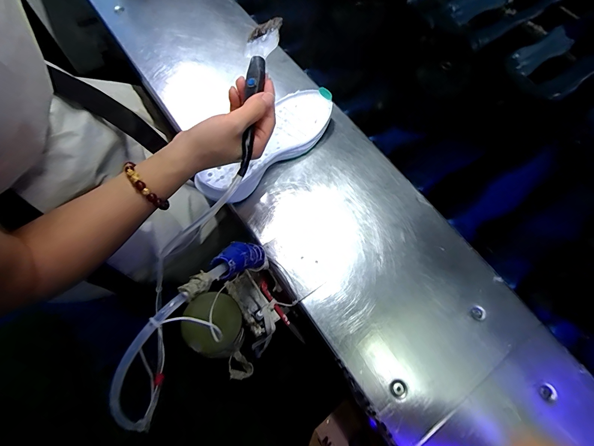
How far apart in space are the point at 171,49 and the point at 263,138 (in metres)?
0.371

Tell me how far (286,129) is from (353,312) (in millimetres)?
280

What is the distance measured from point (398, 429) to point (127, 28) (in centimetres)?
73.9

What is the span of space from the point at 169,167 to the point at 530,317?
17.75 inches

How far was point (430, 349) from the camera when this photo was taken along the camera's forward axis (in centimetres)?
36.1

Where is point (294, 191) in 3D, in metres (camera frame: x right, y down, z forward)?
(-0.004, -0.046, 0.436)

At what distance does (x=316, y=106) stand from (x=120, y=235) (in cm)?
32.4

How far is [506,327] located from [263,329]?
30.3 centimetres

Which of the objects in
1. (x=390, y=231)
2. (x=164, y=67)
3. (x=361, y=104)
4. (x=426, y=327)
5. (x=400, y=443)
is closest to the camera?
(x=400, y=443)

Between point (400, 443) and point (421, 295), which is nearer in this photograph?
point (400, 443)

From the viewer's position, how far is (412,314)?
14.84 inches

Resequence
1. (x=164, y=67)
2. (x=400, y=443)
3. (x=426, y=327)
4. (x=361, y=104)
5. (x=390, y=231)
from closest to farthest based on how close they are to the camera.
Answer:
(x=400, y=443) < (x=426, y=327) < (x=390, y=231) < (x=164, y=67) < (x=361, y=104)

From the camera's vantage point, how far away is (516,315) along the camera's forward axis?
37.8 cm

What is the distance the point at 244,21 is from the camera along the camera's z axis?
0.576 m

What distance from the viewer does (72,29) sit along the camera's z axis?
1.113 metres

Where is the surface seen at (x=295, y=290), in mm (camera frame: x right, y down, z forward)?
(-2, 84, 378)

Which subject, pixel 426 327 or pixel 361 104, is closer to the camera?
pixel 426 327

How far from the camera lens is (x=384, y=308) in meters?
0.378

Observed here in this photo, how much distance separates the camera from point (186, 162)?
0.284m

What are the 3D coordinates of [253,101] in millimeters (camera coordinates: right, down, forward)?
(-41, -116, 291)

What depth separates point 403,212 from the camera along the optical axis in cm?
43.3

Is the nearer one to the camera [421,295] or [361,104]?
[421,295]

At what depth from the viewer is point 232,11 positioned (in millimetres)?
590
